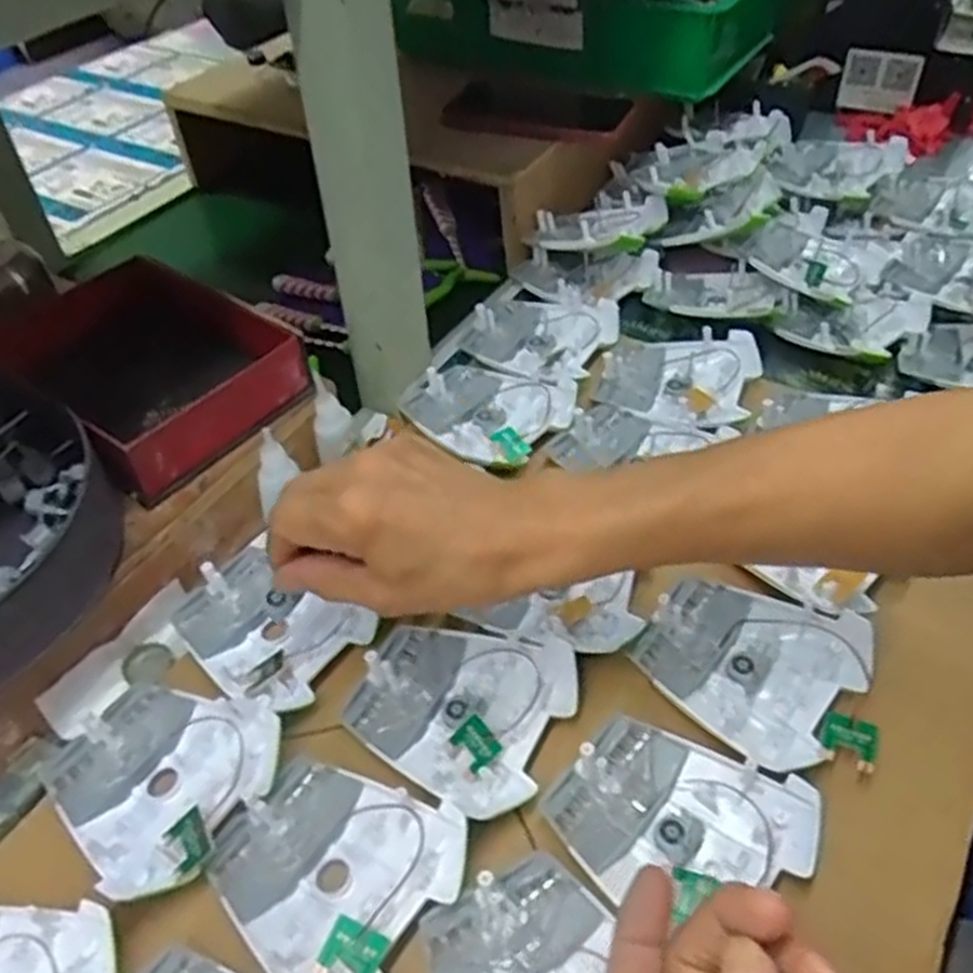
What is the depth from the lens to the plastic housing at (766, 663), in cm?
45.1
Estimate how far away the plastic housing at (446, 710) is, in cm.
44.3
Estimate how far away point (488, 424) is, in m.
0.59
